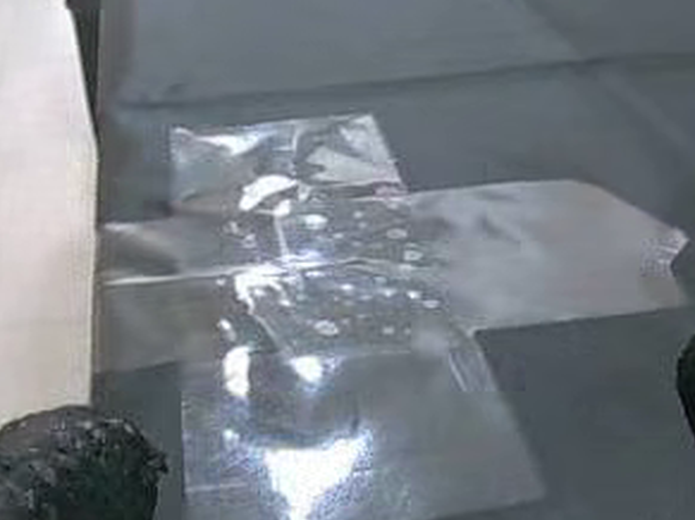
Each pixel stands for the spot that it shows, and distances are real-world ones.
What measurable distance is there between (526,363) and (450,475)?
1.33 inches

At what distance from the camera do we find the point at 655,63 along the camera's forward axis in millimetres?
312

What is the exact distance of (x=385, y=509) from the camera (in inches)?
6.04

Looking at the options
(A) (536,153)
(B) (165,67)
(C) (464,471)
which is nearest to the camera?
(C) (464,471)

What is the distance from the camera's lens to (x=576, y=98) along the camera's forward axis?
11.40 inches

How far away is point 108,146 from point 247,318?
9.9cm

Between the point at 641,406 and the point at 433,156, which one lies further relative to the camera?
the point at 433,156

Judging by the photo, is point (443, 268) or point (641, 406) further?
point (443, 268)

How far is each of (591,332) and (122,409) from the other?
91 millimetres

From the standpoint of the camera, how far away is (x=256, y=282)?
210 millimetres

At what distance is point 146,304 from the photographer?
208mm

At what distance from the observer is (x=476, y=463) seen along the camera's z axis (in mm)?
161

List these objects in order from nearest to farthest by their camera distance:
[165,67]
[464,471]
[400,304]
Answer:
[464,471]
[400,304]
[165,67]

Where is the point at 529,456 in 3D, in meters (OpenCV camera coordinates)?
(0.031, 0.034, 0.162)

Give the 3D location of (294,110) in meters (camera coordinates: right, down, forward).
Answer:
(-0.014, -0.042, 0.288)

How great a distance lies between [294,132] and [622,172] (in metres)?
0.09

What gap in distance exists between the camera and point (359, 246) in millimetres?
222

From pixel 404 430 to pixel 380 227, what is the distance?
7.0 centimetres

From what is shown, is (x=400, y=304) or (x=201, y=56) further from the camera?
(x=201, y=56)

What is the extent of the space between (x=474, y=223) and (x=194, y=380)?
80 mm

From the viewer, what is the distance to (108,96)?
1.003 ft

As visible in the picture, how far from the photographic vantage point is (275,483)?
159 mm

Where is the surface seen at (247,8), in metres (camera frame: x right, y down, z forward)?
(-0.035, -0.090, 0.366)
